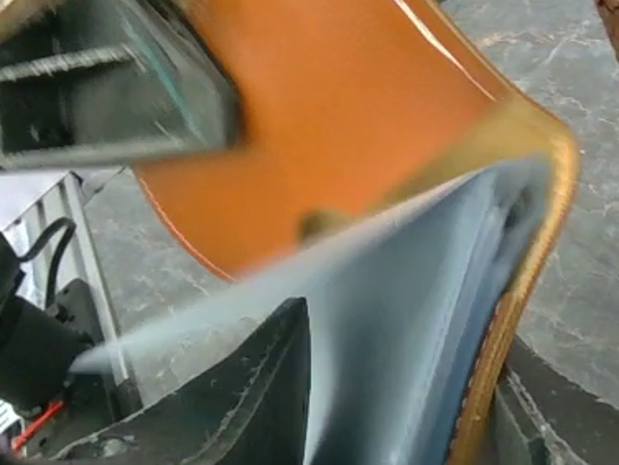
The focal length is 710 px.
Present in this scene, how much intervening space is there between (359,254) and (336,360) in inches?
0.70

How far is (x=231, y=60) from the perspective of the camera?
144mm

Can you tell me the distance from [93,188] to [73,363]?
281 mm

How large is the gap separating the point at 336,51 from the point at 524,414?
0.225ft

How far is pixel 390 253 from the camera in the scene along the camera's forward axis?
108mm

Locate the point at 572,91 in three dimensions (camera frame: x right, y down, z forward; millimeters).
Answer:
(155, -83, 403)

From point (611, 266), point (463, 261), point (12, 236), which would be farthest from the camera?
point (12, 236)

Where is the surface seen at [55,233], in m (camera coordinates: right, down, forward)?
(-0.235, 0.001, 0.697)

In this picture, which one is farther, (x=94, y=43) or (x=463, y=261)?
(x=94, y=43)

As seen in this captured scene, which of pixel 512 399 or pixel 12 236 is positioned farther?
pixel 12 236

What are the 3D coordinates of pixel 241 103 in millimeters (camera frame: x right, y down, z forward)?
(-13, -26, 146)

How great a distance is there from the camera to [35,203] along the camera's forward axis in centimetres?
78.5

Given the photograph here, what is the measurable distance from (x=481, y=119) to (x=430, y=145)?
11 mm

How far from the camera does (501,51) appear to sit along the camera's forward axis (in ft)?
1.54

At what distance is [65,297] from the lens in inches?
23.33

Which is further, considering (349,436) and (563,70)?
(563,70)

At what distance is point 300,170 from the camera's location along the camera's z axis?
0.465ft

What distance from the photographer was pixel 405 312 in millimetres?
107

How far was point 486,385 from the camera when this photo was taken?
0.326 ft

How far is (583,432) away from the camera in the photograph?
7.7 centimetres

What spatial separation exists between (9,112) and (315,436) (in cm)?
12.1

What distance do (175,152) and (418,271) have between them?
2.75 inches

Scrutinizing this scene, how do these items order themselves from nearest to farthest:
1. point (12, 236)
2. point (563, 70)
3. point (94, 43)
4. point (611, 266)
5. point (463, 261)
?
point (463, 261), point (94, 43), point (611, 266), point (563, 70), point (12, 236)
